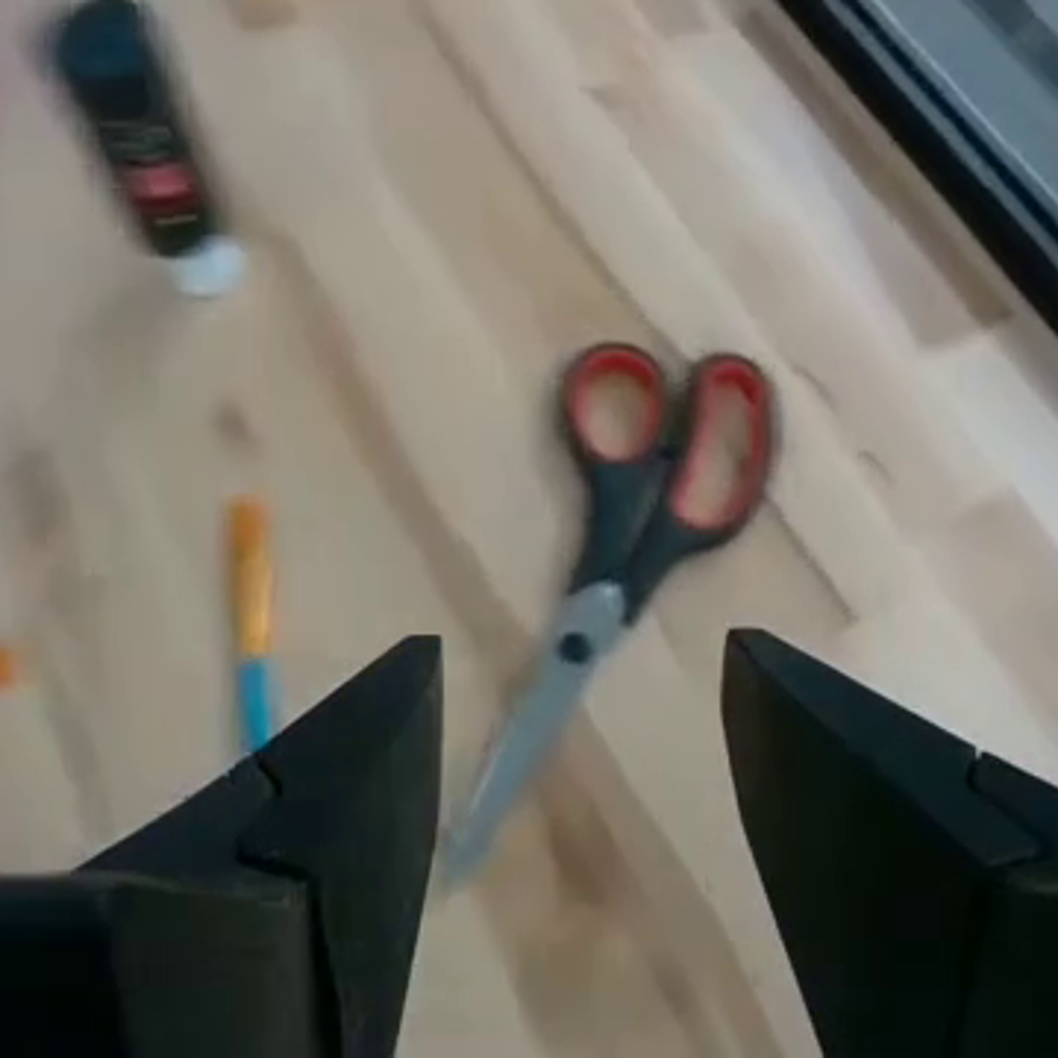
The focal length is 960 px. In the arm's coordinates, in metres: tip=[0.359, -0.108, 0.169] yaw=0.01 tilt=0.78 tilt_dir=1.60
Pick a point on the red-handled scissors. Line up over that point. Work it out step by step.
Red-handled scissors: at (650, 530)
Spot straight below the gripper: (559, 842)
Offset right in the image ≈ 0.030 m
Offset up in the image ≈ 0.094 m
Image right, in the arm's axes = (cos(yaw), sin(yaw)) = (cos(0.01), sin(0.01)) = (1.000, 0.010)
Image up, in the arm's axes = (-sin(yaw), cos(yaw)) = (-0.010, 1.000)
Move = offset right · image right + offset up · image up = 0.030 · (1.000, 0.010) + 0.094 · (-0.010, 1.000) = (0.029, 0.094) m
Target = tip + move = (0.359, -0.108) + (0.029, 0.094) = (0.388, -0.014) m
Length of the move = √(0.029² + 0.094²) = 0.098 m
Lined up before moving (within 0.02 m)? 0.098 ≥ 0.02, so no
